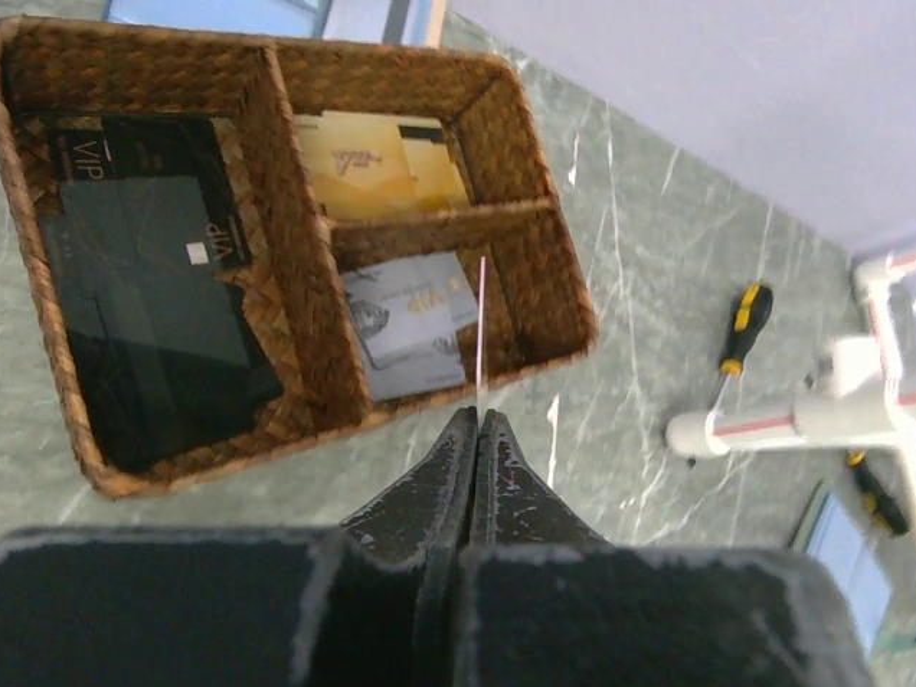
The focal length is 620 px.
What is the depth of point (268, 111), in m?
0.305
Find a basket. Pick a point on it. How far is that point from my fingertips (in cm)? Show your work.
Where the fingertips would meet: at (484, 422), depth ≈ 14.9 cm
Basket: at (81, 68), depth ≈ 27.2 cm
Ahead = object depth - fingertip depth = 27.2 - 14.9 = 12.3 cm
Right of the fingertips ≈ -18.3 cm
Down from the fingertips ≈ -14.2 cm
Total distance = √(ahead² + right² + down²) = √(12.3² + (-18.3)² + (-14.2)²) = 26.2 cm
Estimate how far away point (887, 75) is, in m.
0.496
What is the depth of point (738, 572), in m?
0.033
